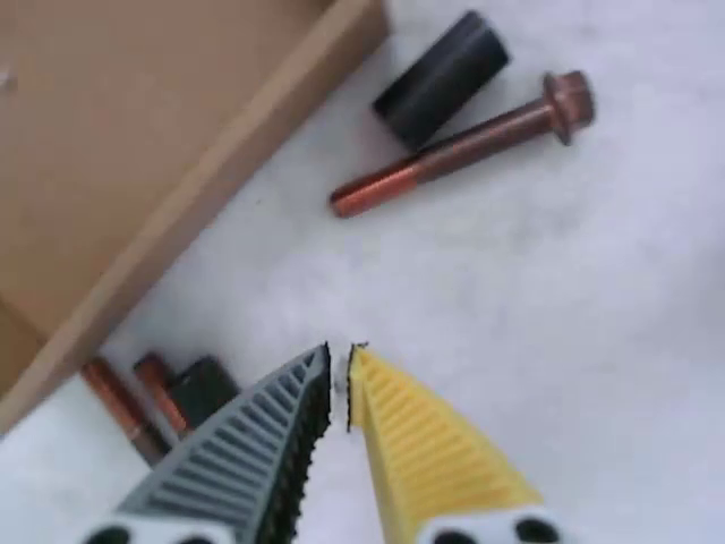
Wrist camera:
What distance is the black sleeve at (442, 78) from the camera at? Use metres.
0.152 m
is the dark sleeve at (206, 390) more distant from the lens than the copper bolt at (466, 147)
yes
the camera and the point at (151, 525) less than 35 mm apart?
no
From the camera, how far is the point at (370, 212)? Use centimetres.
16.6 cm
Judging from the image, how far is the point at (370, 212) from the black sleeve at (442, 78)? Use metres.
0.046 m
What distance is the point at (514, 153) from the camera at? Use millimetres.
158 mm
